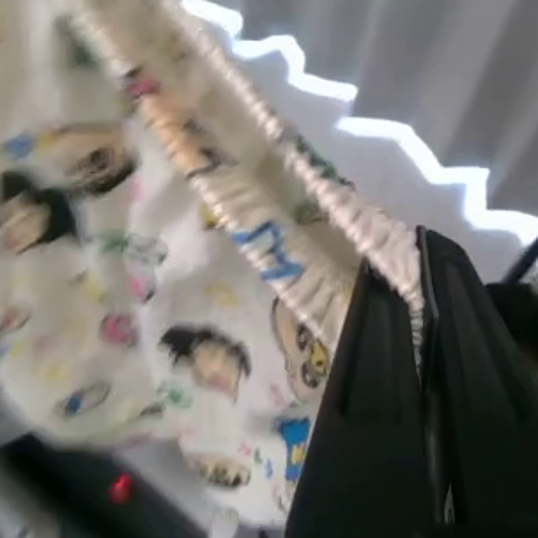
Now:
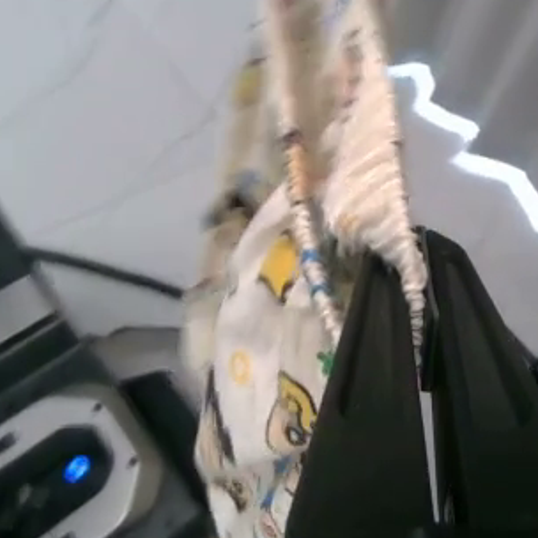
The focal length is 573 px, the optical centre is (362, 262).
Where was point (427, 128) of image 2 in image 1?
[306, 98]
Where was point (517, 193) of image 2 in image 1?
[406, 148]
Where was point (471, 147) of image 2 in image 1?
[353, 111]
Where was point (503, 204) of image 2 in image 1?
[395, 161]
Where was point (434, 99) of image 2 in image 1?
[307, 70]
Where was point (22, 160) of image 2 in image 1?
out of view
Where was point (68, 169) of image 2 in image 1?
out of view
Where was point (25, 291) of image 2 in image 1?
out of view
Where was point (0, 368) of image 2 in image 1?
out of view
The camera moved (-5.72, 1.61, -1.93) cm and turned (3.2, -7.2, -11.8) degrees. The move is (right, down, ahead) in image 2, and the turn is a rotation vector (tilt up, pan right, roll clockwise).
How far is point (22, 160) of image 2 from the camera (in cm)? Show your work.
Match in image 1: out of view, so can't triangulate
Depth by eye ≈ 121.1 cm
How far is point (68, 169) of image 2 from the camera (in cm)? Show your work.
Match in image 1: out of view, so can't triangulate
Depth by eye ≈ 121.8 cm
